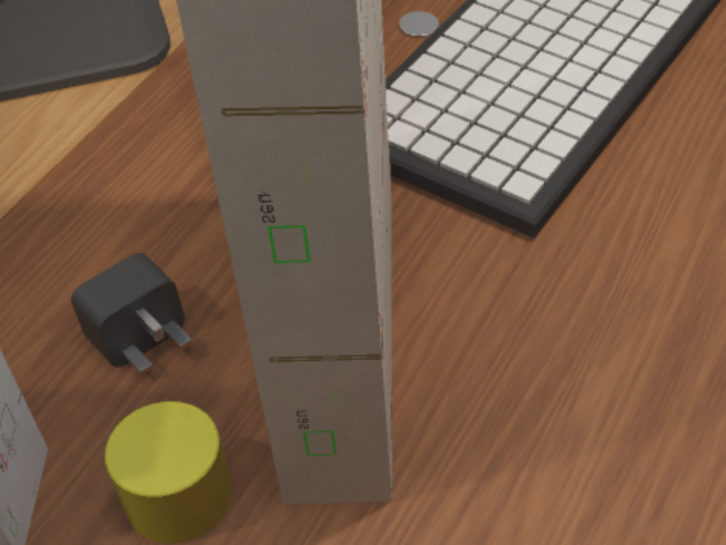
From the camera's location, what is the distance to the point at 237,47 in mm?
326

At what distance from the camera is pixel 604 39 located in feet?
2.254

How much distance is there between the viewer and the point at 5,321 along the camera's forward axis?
58.8cm

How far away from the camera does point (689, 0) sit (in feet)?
2.324

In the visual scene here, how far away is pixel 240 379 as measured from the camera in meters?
0.556

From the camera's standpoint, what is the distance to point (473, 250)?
603 millimetres

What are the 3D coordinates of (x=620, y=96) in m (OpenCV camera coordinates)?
(0.146, -0.100, 0.657)

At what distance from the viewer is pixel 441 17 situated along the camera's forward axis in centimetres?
73.6

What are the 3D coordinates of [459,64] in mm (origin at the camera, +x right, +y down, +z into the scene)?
(56, -120, 678)

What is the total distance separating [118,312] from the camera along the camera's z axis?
541 mm

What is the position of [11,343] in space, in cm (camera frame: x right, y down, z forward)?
(-16.9, 3.5, 57.9)

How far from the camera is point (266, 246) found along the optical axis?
386 millimetres

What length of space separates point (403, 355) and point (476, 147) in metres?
0.135

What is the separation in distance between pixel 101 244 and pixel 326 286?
25.2cm

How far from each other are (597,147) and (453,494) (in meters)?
0.226
